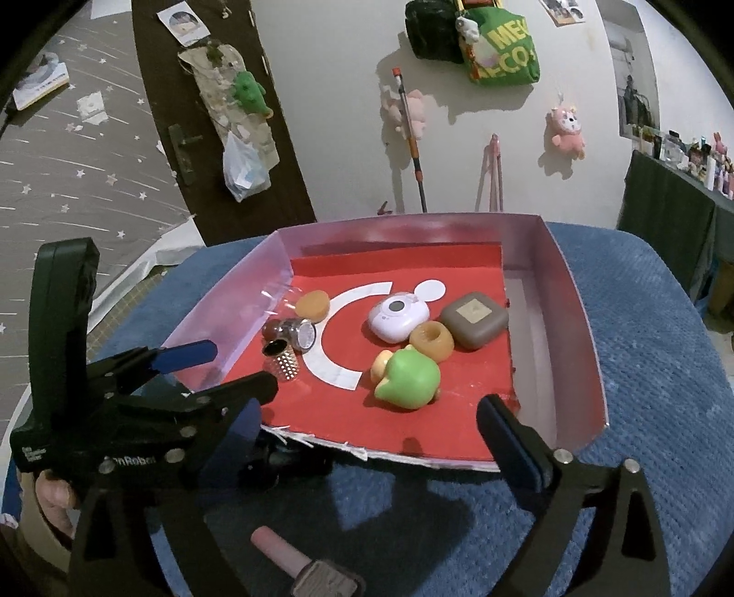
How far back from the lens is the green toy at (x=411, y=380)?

7 in

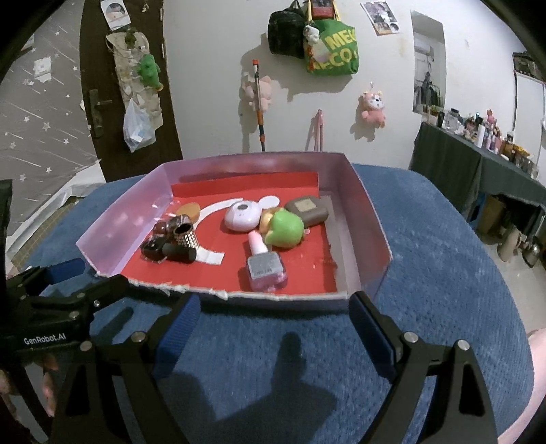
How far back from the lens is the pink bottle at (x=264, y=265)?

7 in

